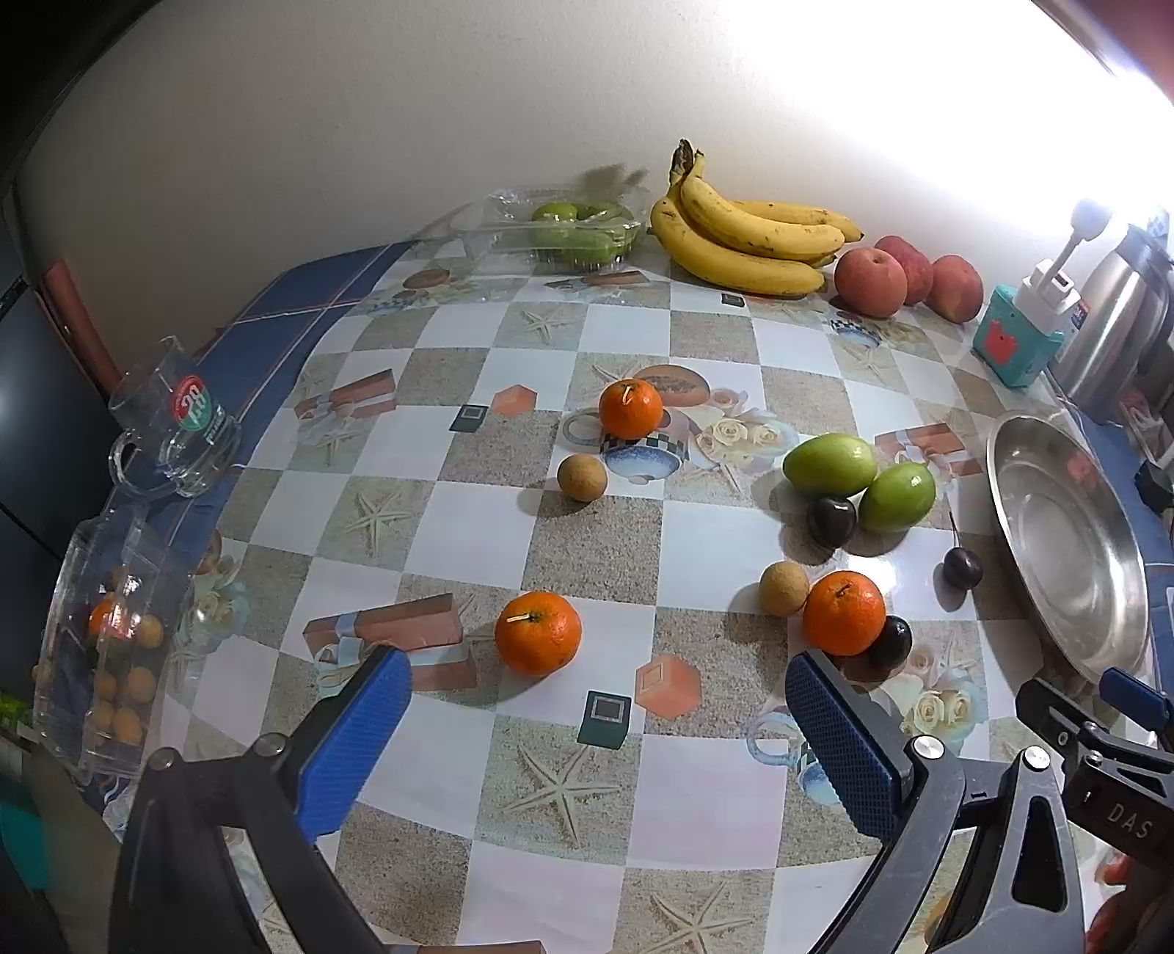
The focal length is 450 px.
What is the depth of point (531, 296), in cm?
35.7
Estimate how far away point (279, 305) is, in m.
0.43
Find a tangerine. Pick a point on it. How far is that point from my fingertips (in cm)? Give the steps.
Where the fingertips would meet: at (594, 634), depth ≈ 13.1 cm
Tangerine: at (540, 627), depth ≈ 18.1 cm
Ahead = object depth − fingertip depth = 18.1 − 13.1 = 5.0 cm
Right of the fingertips ≈ -2.2 cm
Down from the fingertips ≈ 1.1 cm
Total distance = √(ahead² + right² + down²) = √(5.0² + (-2.2)² + 1.1²) = 5.6 cm
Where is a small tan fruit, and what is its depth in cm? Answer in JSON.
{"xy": [784, 584], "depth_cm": 19.4}
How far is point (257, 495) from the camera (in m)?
0.26
